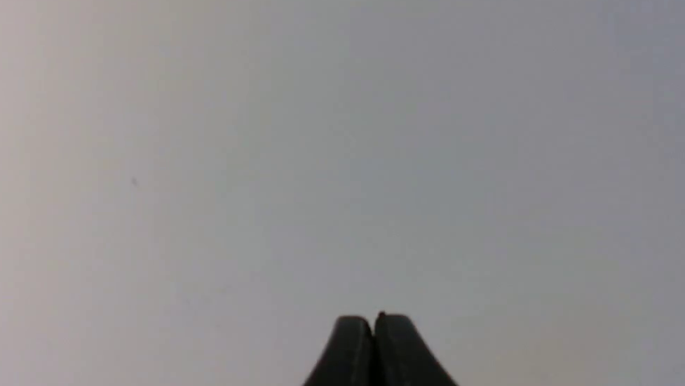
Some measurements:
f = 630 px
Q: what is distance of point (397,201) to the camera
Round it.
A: I'd say 0.40 meters.
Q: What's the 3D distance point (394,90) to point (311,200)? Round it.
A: Just about 0.09 meters.
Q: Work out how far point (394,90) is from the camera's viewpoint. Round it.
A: Depth: 0.38 meters.
